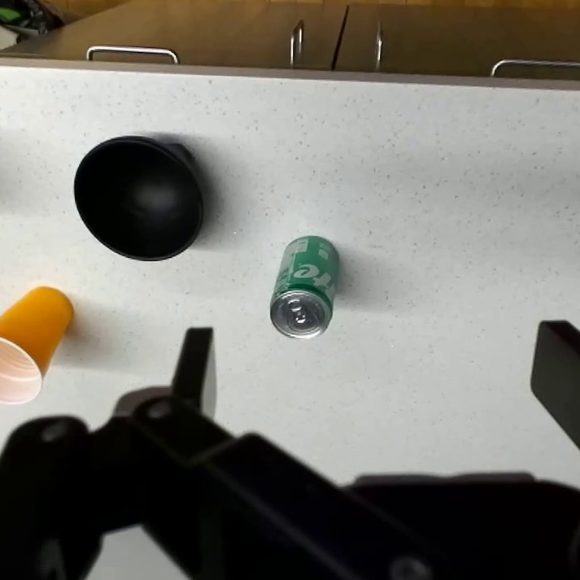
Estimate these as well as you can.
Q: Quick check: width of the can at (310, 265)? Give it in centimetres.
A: 5.4 cm
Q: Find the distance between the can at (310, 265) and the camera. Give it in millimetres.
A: 547 mm
